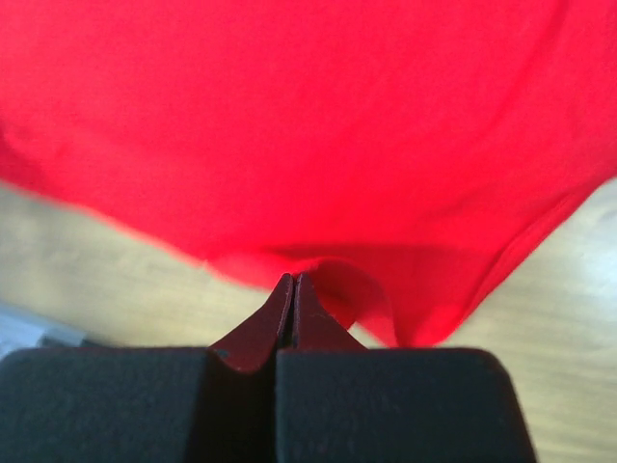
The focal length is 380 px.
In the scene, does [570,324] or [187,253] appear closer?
[570,324]

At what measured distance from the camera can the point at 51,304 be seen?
48.4 cm

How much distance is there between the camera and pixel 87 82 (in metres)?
0.365

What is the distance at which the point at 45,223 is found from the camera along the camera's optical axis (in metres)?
0.455

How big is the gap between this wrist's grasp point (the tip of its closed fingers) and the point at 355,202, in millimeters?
136

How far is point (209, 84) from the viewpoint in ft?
1.002

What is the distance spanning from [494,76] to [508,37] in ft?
0.070

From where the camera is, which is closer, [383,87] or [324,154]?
[383,87]

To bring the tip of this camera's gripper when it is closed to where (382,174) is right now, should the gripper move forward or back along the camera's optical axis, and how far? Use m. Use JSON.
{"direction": "forward", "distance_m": 0.111}

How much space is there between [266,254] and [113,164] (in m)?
0.185

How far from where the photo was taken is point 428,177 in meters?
0.246

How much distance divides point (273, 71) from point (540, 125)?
0.596ft

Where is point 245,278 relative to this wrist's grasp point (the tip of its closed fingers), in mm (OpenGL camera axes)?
(-51, -19, -180)

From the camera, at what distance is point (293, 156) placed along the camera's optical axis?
28.6 cm

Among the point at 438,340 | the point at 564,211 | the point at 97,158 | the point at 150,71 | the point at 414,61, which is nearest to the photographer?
the point at 564,211

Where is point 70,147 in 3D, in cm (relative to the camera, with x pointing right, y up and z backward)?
(-24.9, 8.9, -38.8)

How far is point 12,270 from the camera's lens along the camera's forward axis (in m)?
0.515

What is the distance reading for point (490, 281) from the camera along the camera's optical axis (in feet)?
0.792

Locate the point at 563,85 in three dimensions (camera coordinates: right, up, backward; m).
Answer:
(0.138, 0.081, -0.205)

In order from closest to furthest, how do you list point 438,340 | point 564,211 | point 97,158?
point 564,211
point 438,340
point 97,158

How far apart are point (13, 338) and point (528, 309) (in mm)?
646

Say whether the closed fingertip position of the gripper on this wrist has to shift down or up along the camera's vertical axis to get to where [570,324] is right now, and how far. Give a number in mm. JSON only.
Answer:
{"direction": "down", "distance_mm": 35}

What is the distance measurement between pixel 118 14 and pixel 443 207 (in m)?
0.322

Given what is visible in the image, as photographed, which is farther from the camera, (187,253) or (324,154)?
(187,253)

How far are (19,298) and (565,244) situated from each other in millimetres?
636

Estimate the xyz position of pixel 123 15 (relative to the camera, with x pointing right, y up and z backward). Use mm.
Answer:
(-164, 191, -327)

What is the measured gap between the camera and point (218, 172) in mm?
318
